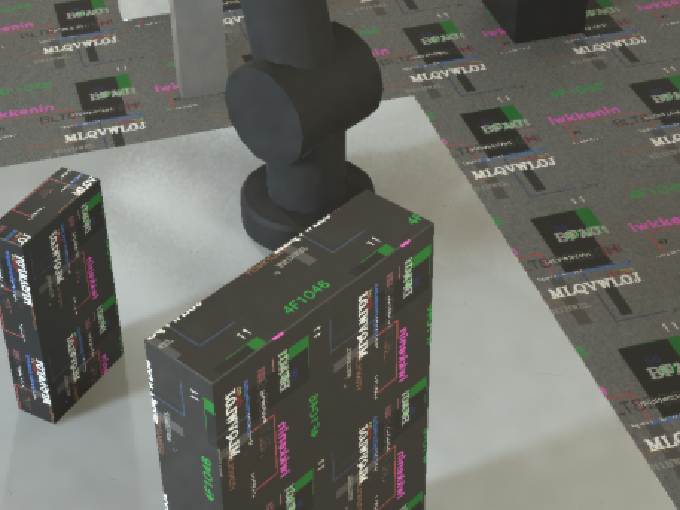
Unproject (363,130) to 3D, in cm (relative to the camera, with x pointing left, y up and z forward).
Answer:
(-2.5, 13.1, 150.7)

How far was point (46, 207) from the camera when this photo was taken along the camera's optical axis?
1.092m

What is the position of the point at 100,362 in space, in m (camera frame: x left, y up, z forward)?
(0.202, -0.091, 1.206)

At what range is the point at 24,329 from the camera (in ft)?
3.655

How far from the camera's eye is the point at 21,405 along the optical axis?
117.9 centimetres

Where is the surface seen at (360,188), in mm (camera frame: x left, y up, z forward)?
(-20, 64, 1366)

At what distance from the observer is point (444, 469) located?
3.713 ft

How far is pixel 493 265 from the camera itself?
1.328 m

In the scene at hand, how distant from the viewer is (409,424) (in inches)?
38.47

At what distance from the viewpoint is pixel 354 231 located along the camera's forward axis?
2.894ft

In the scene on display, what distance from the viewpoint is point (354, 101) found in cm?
128.0

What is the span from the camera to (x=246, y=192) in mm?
1363
